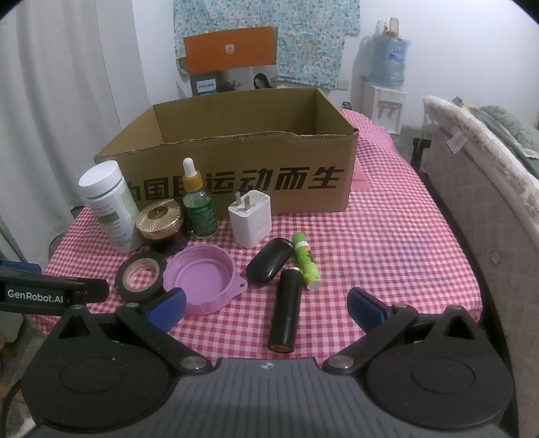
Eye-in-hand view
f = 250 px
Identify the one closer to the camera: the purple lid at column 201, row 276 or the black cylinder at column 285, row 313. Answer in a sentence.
Looking at the purple lid at column 201, row 276 and the black cylinder at column 285, row 313, what sits nearer the lens is the black cylinder.
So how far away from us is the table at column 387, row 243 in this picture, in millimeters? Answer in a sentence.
The camera sees the table at column 387, row 243 at a depth of 265 mm.
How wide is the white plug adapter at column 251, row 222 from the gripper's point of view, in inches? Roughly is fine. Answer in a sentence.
The physical width of the white plug adapter at column 251, row 222 comes out to 2 in.
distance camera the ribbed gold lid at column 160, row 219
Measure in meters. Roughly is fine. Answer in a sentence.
In camera coordinates, the ribbed gold lid at column 160, row 219 has a depth of 0.25 m.
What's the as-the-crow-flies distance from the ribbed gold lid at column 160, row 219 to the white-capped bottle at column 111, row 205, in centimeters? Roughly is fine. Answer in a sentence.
Between the ribbed gold lid at column 160, row 219 and the white-capped bottle at column 111, row 205, the distance is 6 cm.
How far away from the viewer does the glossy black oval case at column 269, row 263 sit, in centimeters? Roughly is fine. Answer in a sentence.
The glossy black oval case at column 269, row 263 has a depth from the camera of 24 cm.
